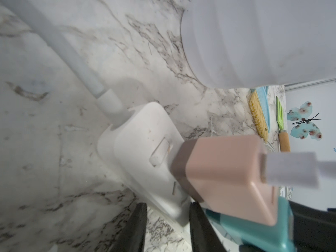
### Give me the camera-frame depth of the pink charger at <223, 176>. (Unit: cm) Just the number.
6.2

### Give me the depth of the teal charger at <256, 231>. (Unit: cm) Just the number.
7.8

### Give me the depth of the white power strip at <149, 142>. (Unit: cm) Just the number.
7.4

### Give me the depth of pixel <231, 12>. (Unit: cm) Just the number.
10.0

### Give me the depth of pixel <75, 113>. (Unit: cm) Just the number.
7.7

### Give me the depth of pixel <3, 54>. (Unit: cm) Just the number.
6.1

